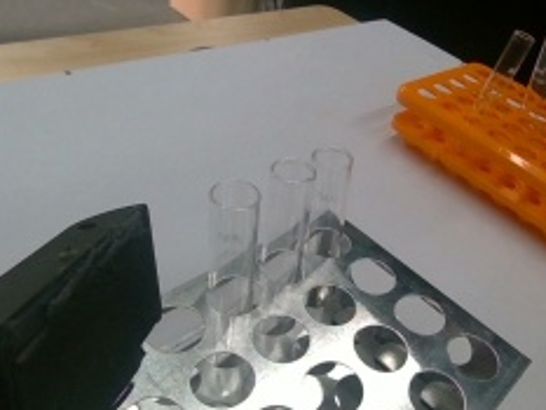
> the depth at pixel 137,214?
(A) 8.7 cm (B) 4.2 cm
A
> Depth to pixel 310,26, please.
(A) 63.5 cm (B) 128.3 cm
A
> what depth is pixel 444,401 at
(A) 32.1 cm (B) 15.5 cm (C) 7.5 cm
B
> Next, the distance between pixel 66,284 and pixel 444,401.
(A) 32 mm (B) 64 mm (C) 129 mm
C
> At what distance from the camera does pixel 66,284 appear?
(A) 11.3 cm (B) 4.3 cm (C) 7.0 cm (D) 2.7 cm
C
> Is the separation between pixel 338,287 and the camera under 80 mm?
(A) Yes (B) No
B
